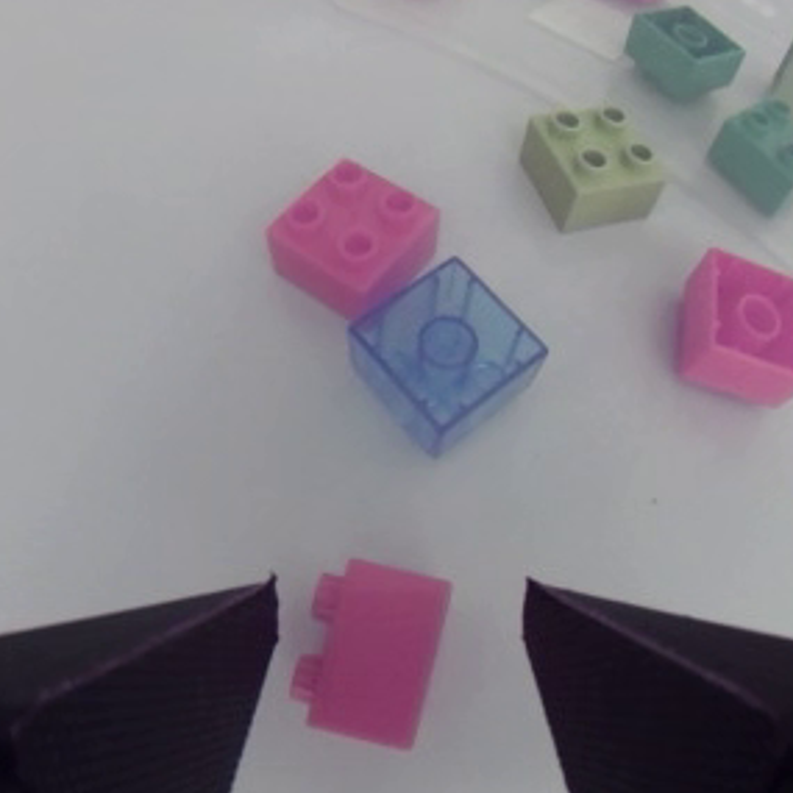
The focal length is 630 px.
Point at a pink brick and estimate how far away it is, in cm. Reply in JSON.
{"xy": [351, 240], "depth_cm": 14.5}
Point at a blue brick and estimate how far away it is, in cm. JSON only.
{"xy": [443, 351], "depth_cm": 13.6}
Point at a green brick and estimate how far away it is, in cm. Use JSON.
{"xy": [591, 168], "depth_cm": 15.4}
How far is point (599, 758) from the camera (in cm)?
8.2
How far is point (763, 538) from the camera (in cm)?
14.5
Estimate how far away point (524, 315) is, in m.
0.16
